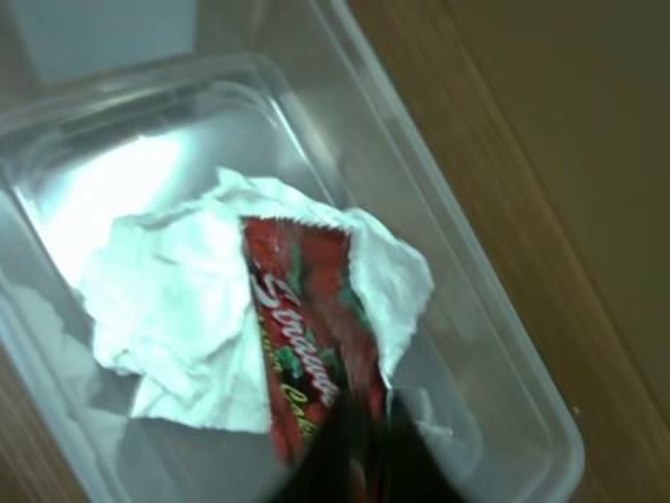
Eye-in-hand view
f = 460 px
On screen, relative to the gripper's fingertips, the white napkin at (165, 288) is higher.
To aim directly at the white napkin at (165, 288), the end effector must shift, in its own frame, down.
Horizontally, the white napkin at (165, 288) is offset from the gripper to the left.
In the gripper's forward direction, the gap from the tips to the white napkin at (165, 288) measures 14 cm.
